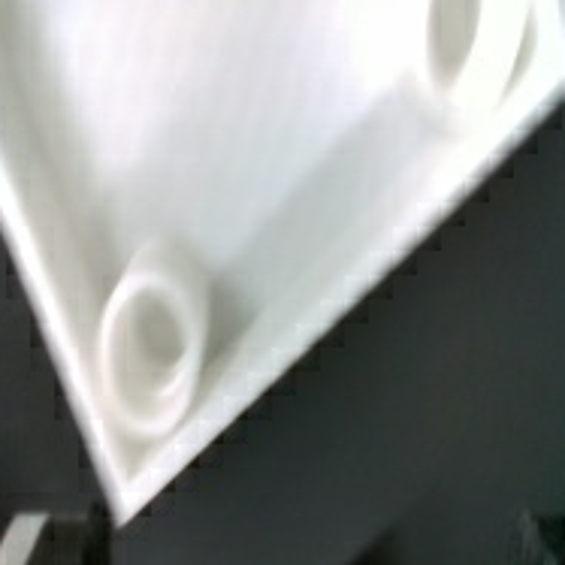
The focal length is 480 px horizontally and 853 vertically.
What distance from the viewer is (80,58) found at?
0.534 ft

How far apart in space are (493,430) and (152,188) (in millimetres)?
145

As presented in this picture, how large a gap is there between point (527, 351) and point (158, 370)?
14.4 centimetres

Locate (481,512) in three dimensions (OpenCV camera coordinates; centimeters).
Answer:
(8.4, 5.5, 20.3)

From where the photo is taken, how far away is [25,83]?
16.1 centimetres

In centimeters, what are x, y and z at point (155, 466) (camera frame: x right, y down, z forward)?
(-4.2, 3.5, 15.8)

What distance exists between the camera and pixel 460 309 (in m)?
0.187

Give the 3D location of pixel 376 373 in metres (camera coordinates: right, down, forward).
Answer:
(0.037, 0.020, 0.189)

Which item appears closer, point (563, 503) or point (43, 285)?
point (43, 285)

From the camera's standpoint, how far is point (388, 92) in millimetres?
170

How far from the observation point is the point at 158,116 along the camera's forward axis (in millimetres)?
167

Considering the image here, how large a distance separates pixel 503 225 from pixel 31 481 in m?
0.193

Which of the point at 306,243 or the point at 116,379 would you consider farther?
the point at 306,243

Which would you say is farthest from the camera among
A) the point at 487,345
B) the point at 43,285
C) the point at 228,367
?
the point at 487,345

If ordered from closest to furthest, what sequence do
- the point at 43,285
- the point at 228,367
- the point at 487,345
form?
the point at 43,285, the point at 228,367, the point at 487,345

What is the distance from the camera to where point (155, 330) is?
176 mm

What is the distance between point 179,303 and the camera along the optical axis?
15.0 centimetres

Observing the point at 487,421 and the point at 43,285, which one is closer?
the point at 43,285

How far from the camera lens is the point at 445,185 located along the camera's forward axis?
0.480 feet

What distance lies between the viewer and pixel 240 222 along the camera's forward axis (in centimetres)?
17.3

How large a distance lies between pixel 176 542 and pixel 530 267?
0.154 m

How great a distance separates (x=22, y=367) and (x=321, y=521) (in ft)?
0.404

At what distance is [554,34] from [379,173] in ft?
0.189
